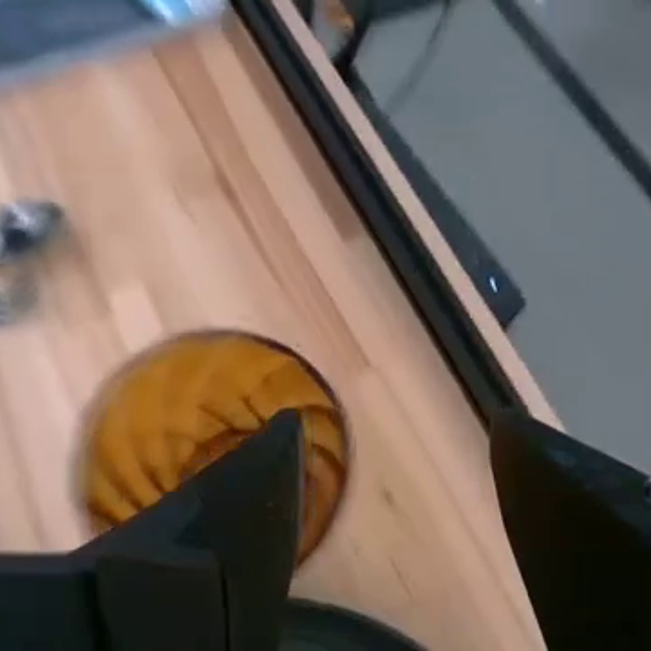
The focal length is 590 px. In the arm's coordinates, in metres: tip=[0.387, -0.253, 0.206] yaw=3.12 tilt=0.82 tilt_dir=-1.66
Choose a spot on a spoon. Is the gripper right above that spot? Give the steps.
Spoon: at (15, 226)
Going straight down, the gripper lands at: (340, 543)
Error right in the image ≈ -0.187 m
Error up in the image ≈ 0.161 m
Image right, in the arm's axes = (cos(yaw), sin(yaw)) = (cos(3.12), sin(3.12)) = (-1.000, 0.022)
Image up, in the arm's axes = (-sin(yaw), cos(yaw)) = (-0.022, -1.000)
Move = error right · image right + error up · image up = -0.187 · (-1.000, 0.022) + 0.161 · (-0.022, -1.000) = (0.183, -0.165) m
Target = tip + move = (0.387, -0.253) + (0.183, -0.165) = (0.570, -0.418) m
Length of the move = √(0.183² + (-0.165)²) = 0.246 m
Lined up (within 0.02 m)? 0.246 ≥ 0.02, so no
